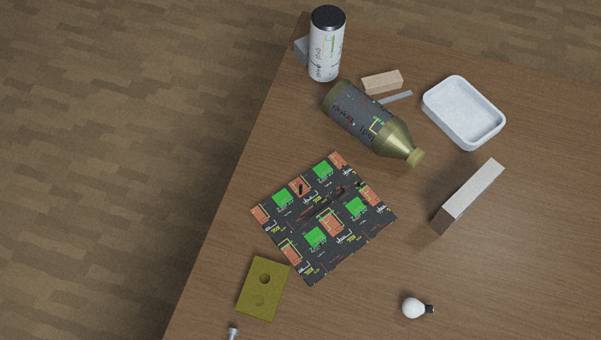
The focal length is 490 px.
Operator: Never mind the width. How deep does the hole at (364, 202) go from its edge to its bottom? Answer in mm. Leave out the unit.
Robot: 4
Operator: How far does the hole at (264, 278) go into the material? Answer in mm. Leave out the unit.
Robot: 10
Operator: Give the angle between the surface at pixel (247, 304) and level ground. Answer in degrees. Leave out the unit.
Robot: 0
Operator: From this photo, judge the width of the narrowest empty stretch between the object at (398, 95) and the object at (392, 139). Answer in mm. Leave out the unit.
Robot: 28
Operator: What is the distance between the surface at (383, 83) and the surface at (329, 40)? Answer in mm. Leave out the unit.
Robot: 130
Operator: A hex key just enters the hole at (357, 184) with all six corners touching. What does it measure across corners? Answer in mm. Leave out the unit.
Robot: 10
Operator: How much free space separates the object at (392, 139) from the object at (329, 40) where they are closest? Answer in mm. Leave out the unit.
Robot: 37
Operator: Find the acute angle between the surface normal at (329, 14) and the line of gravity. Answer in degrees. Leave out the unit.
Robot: 0
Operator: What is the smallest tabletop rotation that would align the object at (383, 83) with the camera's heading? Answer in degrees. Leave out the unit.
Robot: 71
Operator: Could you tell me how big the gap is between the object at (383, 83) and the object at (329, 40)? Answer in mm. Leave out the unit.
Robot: 42
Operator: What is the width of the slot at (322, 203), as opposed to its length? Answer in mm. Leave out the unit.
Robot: 14
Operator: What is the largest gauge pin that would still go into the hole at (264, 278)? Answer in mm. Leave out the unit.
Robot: 15
